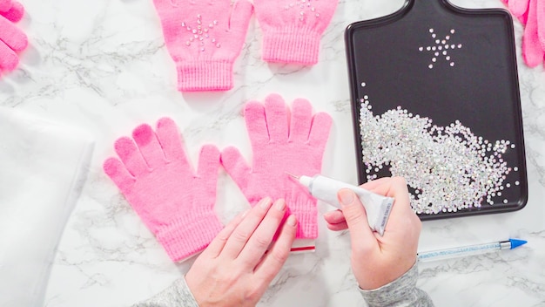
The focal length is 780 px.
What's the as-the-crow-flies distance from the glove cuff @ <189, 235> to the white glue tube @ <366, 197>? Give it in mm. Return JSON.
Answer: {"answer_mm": 245}
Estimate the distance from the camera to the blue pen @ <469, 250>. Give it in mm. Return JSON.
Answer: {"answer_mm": 1037}
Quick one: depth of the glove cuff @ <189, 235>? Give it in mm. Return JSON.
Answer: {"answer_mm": 997}
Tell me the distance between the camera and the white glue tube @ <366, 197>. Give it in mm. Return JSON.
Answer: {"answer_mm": 888}
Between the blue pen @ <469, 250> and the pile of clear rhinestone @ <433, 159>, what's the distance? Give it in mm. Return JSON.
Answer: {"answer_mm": 133}
